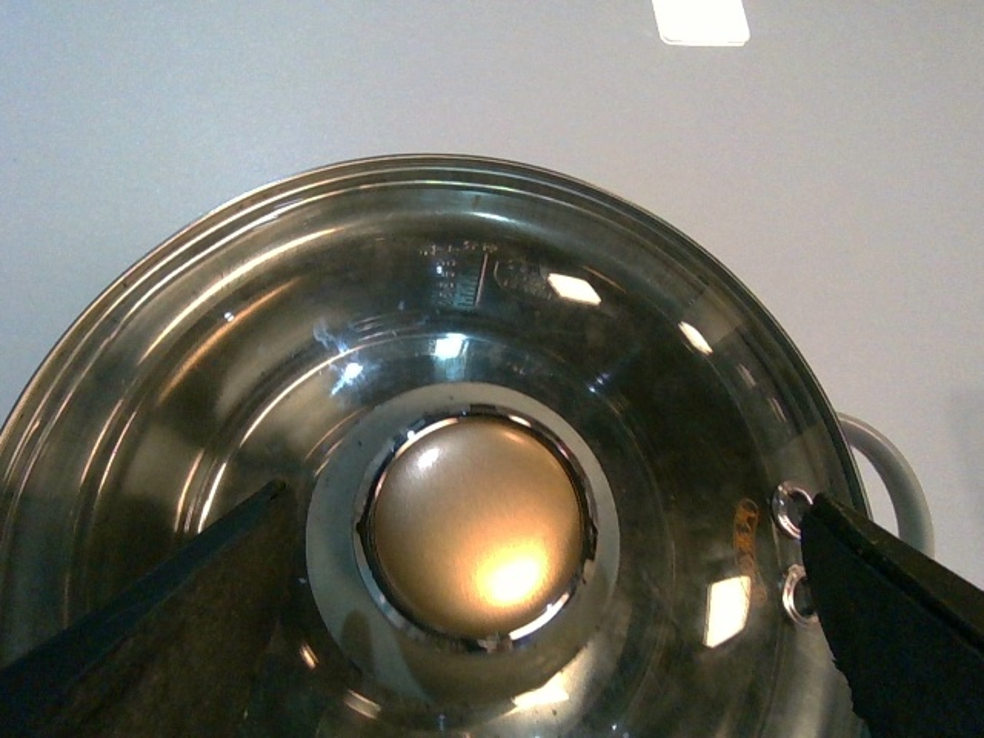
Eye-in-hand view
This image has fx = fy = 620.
Tell me how to nudge the arm so it's aiming right at the pot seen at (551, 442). (Unit: mm)
1 mm to the right, 7 mm up

Tell me how much farther the gripper must advance to line up with the pot. (Unit: mm)
9 mm

